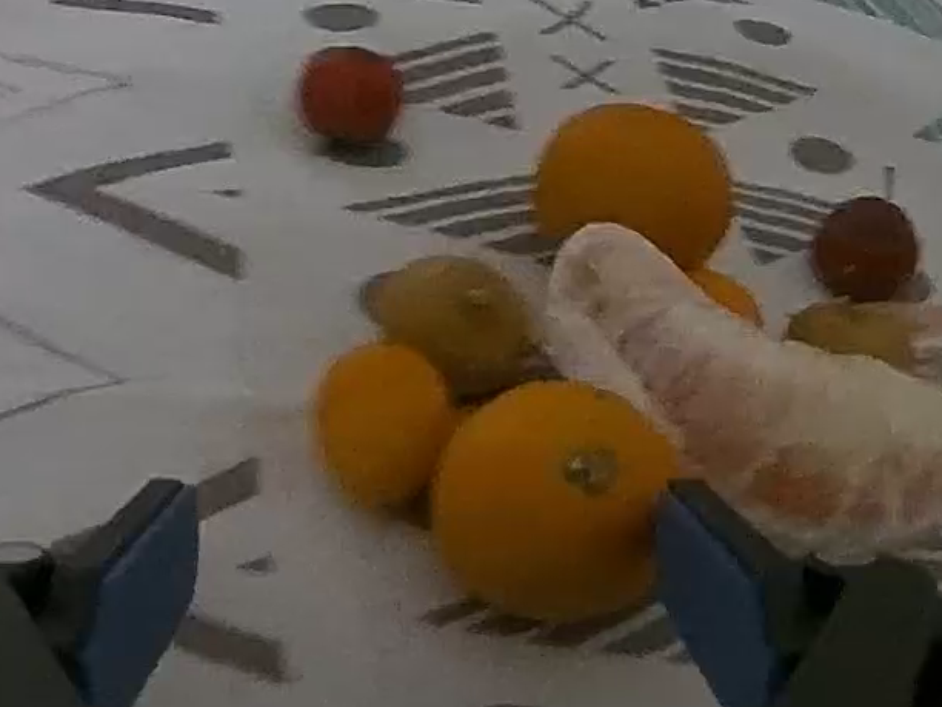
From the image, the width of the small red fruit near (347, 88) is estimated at two centimetres.
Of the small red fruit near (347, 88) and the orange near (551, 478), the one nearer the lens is the orange.
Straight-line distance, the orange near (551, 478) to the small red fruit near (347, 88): eleven centimetres.
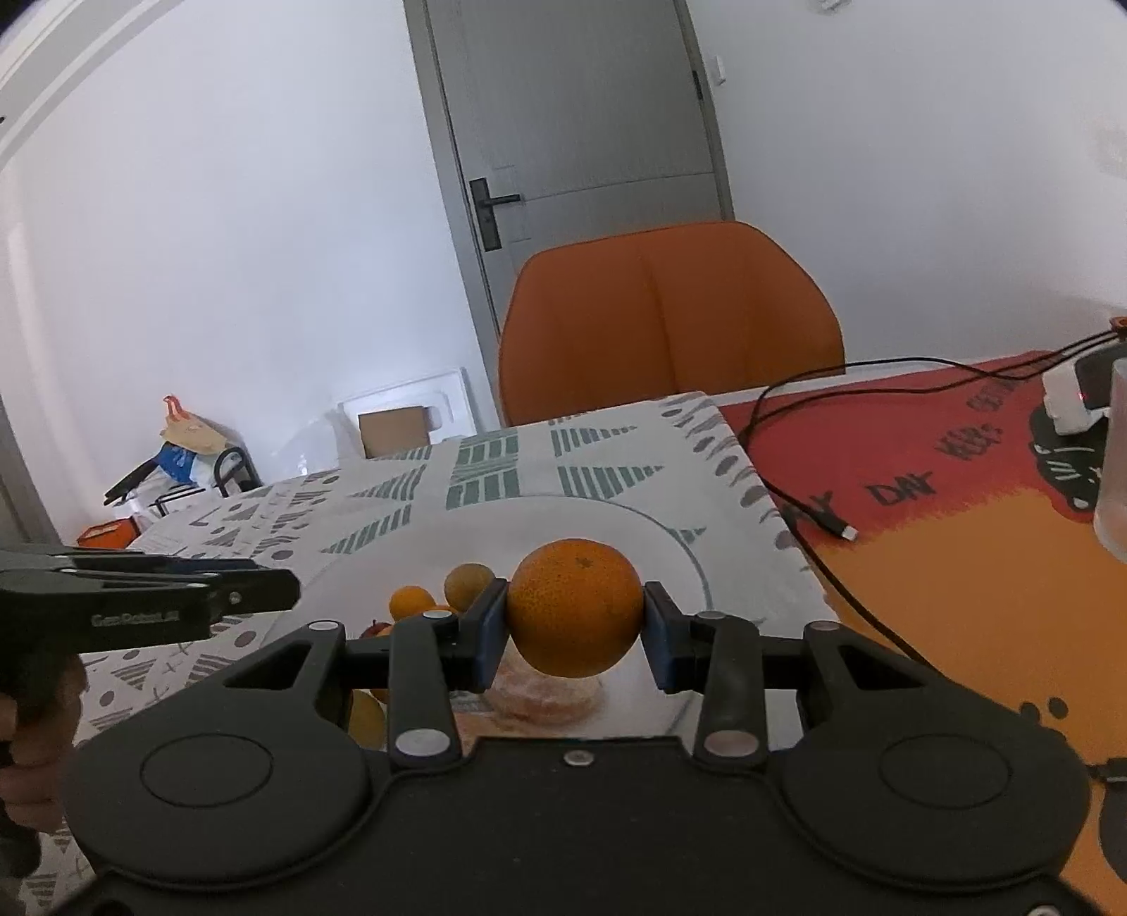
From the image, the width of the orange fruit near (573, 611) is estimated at three centimetres.
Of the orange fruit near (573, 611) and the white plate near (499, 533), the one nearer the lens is the orange fruit.
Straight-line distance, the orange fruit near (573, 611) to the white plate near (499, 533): seventeen centimetres.
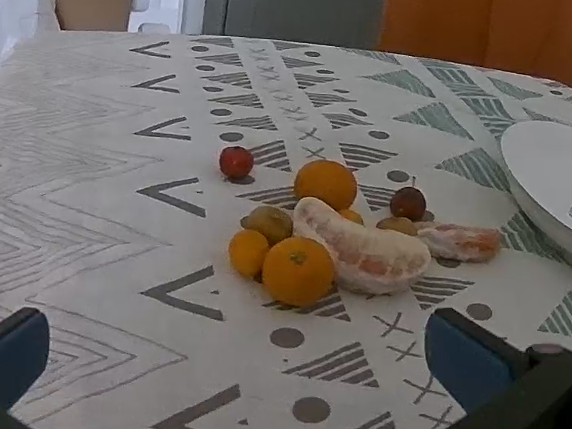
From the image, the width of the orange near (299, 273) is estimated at four centimetres.
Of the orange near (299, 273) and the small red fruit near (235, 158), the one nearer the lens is the orange.
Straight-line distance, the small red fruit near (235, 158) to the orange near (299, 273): twelve centimetres.
